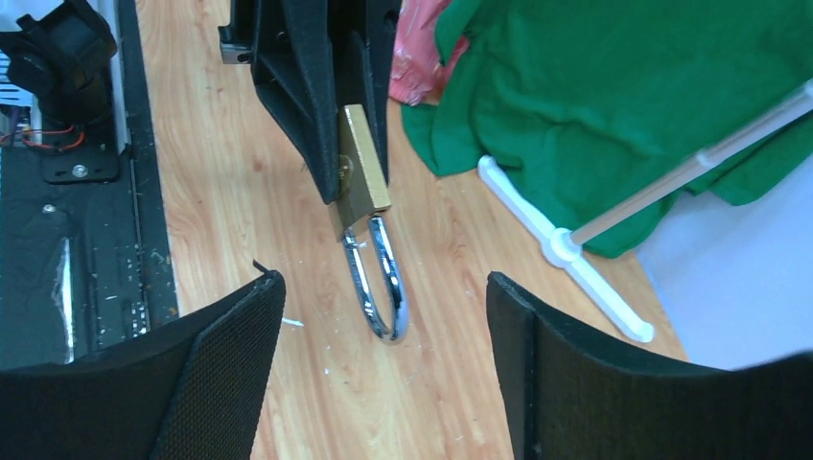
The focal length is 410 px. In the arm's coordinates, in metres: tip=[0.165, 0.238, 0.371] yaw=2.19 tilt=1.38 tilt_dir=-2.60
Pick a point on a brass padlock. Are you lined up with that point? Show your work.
Brass padlock: pixel (360, 205)
Spot straight below the gripper: (276, 393)
Offset right in the image: about -0.006 m (as if seen from straight overhead; perspective puts the point's pixel right of the landing spot)
Offset up in the image: about 0.043 m
Image right, in the arm's axes = (cos(yaw), sin(yaw)) = (cos(2.19), sin(2.19)) = (-0.580, 0.814)
Image up, in the arm's axes = (-sin(yaw), cos(yaw)) = (-0.814, -0.580)
Move = offset right * image right + offset up * image up = -0.006 * (-0.580, 0.814) + 0.043 * (-0.814, -0.580) = (-0.032, -0.030) m
Goal = tip + move = (0.165, 0.238) + (-0.032, -0.030) = (0.133, 0.208) m
Distance to move = sqrt((-0.032)^2 + (-0.030)^2) = 0.044 m
Lined up (within 0.02 m)? 0.044 >= 0.02, so no
